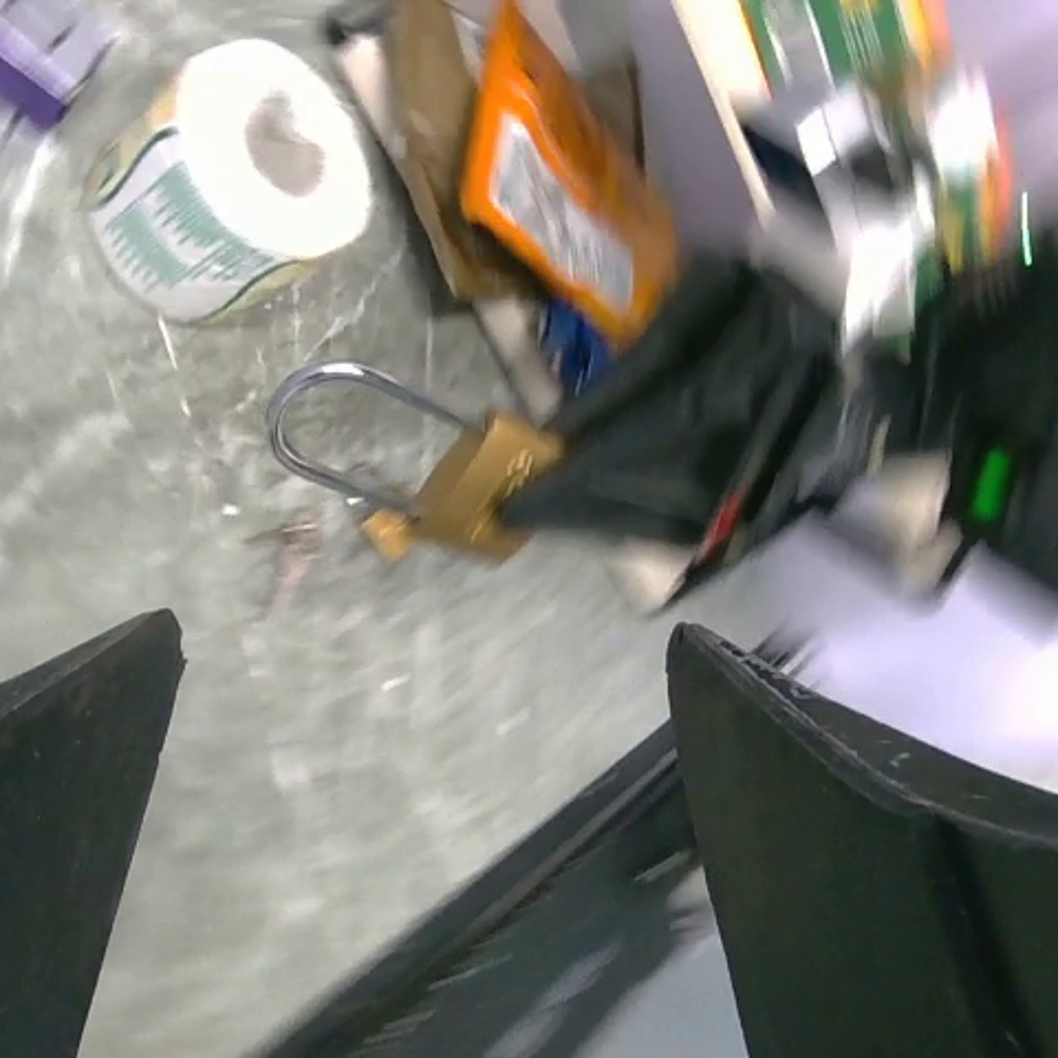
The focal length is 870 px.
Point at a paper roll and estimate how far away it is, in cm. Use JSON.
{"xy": [234, 186], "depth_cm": 36.0}
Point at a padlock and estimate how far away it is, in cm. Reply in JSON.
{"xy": [499, 452], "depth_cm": 30.0}
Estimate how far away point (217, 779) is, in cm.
41.8
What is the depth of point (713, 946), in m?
0.713
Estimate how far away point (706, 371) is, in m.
0.292
